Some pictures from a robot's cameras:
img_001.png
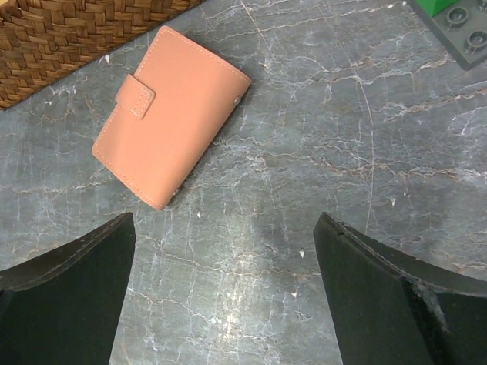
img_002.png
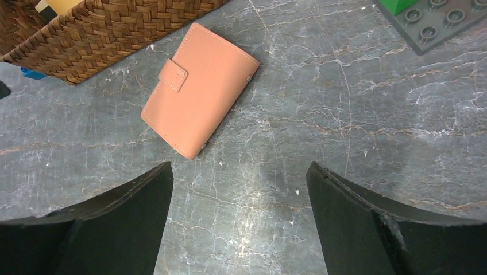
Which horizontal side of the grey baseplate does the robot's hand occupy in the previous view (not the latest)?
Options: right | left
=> left
